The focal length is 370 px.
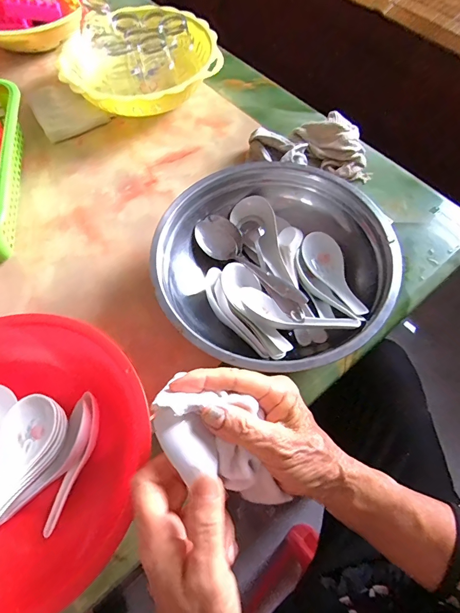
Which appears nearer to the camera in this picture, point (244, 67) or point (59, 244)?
point (59, 244)

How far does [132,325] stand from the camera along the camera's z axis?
0.452m

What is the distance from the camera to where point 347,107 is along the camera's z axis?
3.867 feet

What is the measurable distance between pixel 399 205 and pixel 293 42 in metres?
0.895

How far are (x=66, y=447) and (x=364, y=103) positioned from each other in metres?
1.194

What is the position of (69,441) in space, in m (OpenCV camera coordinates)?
(-0.157, 0.133, 0.366)

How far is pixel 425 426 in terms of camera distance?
0.468 meters

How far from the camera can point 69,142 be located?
0.588m

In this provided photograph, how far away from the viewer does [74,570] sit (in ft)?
1.023

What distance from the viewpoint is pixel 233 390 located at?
0.263 m

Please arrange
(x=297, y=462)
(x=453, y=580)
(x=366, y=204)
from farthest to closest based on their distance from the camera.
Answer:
(x=366, y=204) → (x=453, y=580) → (x=297, y=462)

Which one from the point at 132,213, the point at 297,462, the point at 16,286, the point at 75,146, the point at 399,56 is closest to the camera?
the point at 297,462

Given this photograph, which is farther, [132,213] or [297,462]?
[132,213]

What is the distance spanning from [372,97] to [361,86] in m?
0.048

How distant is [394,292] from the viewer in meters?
0.373

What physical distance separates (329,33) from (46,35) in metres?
0.746

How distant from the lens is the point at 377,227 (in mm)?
418

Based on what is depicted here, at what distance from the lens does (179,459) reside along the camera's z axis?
0.239 metres

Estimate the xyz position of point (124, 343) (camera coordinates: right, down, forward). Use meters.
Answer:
(-0.126, 0.044, 0.444)

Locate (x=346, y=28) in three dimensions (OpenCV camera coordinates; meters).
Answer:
(0.298, -0.717, 0.959)

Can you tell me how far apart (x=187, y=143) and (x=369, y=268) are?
34.5 cm

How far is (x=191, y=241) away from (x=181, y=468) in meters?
0.288

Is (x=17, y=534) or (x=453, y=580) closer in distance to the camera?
(x=453, y=580)
